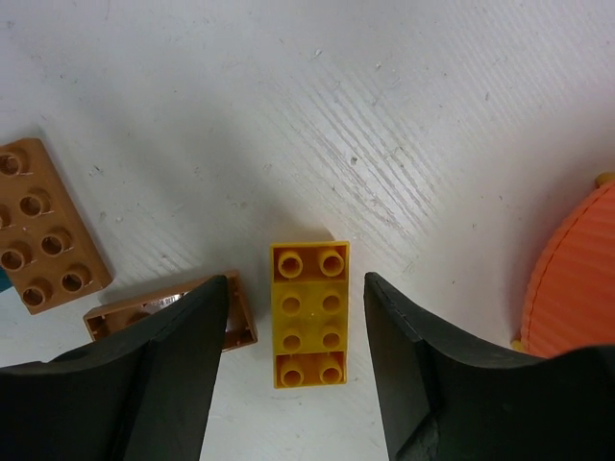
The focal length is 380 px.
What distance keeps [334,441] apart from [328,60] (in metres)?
0.178

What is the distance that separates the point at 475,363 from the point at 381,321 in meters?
0.052

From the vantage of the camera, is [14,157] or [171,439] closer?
[171,439]

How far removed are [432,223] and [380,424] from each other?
0.105m

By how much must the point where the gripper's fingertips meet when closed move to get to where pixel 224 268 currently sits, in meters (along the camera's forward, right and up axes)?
(0.014, -0.031, 0.004)

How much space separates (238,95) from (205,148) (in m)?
0.025

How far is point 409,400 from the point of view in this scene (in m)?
0.082

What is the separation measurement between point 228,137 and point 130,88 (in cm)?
4.1

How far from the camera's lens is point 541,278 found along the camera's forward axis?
15.4cm

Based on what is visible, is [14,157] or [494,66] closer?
[14,157]

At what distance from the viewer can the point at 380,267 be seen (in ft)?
0.566

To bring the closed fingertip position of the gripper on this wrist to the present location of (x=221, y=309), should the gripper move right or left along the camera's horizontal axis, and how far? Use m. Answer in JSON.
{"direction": "left", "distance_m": 0.026}

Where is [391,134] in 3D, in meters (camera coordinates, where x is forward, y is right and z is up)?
(0.160, 0.035, 0.041)

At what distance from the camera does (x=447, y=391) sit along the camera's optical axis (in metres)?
0.060

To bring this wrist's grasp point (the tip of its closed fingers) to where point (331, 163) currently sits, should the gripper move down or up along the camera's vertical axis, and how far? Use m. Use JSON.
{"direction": "up", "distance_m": 0.048}

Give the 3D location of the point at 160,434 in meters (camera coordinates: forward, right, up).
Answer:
(0.081, -0.032, -0.043)

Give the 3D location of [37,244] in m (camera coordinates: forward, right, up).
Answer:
(0.141, -0.102, -0.004)

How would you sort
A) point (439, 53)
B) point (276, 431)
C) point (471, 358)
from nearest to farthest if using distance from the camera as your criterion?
point (471, 358)
point (439, 53)
point (276, 431)

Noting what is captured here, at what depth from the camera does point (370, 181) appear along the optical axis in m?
0.163

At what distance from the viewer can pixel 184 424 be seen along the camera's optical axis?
0.315 feet

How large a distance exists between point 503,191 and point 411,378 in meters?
0.124

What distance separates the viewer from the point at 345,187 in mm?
163

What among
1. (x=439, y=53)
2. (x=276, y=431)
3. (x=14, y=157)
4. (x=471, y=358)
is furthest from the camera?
(x=276, y=431)

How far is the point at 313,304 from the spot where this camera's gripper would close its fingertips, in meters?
0.012

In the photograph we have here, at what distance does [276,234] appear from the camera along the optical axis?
0.536ft

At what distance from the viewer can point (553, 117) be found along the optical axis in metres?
0.167

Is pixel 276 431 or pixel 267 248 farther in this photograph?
pixel 276 431
